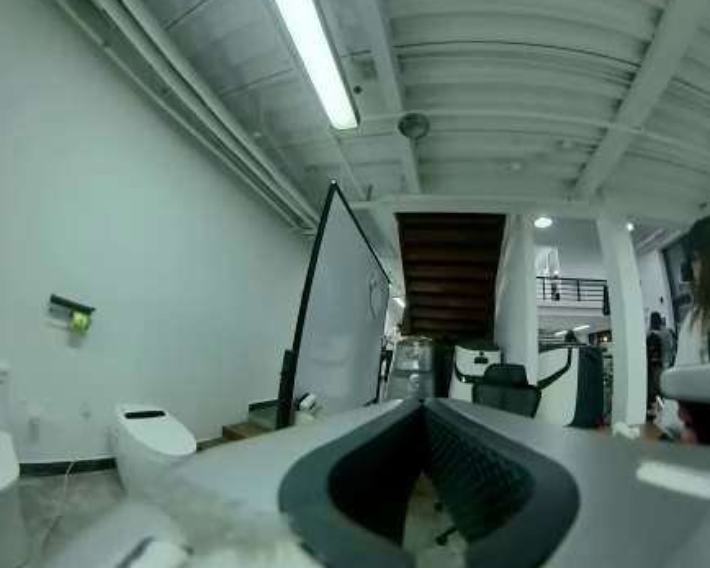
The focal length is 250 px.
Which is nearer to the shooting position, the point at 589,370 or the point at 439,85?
the point at 439,85

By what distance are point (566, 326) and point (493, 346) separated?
5.220 meters

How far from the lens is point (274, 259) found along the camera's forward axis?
291.0 centimetres

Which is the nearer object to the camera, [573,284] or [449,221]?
[449,221]

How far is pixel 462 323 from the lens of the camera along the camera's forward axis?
3.514m

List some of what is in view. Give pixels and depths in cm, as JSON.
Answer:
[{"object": "whiteboard", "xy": [354, 300], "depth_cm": 112.8}]

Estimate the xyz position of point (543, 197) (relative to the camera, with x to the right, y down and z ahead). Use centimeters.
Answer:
(176.7, -83.1, 182.5)

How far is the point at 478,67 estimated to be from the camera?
3.586 feet

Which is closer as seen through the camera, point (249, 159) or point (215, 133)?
point (215, 133)

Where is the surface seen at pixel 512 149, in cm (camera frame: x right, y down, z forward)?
(127.8, -113.6, 161.4)

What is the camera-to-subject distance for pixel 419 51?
1114mm

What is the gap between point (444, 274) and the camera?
119.28 inches

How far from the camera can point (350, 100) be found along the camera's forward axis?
1.270 metres

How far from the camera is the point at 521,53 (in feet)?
2.925

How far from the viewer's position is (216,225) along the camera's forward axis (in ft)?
7.090

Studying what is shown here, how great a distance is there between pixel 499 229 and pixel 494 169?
77.5 centimetres

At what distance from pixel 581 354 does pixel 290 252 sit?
11.290ft

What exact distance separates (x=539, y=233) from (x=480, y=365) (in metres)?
3.571
